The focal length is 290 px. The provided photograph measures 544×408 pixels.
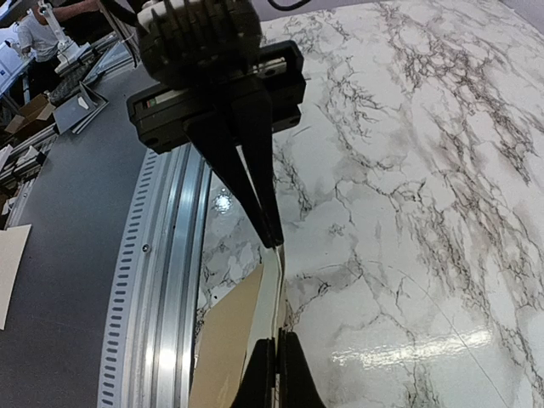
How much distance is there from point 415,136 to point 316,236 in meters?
0.176

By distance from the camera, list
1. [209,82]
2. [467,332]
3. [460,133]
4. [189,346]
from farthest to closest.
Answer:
[460,133], [189,346], [467,332], [209,82]

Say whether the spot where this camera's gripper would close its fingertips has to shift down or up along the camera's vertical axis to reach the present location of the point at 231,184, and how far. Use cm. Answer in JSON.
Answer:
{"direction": "up", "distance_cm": 6.1}

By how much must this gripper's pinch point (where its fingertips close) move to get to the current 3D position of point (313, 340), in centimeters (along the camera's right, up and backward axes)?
(4.1, -6.9, -14.2)

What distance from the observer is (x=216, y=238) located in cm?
32.1

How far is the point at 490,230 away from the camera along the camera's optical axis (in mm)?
233

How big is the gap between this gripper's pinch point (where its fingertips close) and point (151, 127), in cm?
11.5

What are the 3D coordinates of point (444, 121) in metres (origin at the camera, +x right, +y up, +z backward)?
(0.229, 0.103, -0.318)

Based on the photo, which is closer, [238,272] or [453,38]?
[238,272]

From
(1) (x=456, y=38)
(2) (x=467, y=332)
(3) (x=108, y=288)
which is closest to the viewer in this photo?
(2) (x=467, y=332)

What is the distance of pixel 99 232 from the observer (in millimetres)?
389

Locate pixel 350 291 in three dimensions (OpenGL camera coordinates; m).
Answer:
(0.077, -0.080, -0.250)

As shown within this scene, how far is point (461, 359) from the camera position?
0.186 m

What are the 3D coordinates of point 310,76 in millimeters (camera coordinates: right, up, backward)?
(72, 199, -434)

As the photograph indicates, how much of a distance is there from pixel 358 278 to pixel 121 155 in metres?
0.429

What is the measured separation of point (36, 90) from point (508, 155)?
384.5 centimetres

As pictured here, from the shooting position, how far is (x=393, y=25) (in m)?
0.472

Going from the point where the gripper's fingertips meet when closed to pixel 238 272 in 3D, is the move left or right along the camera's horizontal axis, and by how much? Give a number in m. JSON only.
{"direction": "left", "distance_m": 0.028}

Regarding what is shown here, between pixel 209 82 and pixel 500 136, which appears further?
pixel 500 136

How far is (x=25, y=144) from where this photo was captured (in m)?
0.659

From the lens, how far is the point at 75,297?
0.338 meters

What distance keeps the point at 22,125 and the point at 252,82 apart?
302.8 centimetres

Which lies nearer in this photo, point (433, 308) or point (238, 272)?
point (433, 308)

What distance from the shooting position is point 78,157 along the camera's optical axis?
52.8 centimetres

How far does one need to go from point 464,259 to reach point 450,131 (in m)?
0.168

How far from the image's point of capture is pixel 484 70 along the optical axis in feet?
1.140

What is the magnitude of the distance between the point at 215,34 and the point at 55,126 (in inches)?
31.35
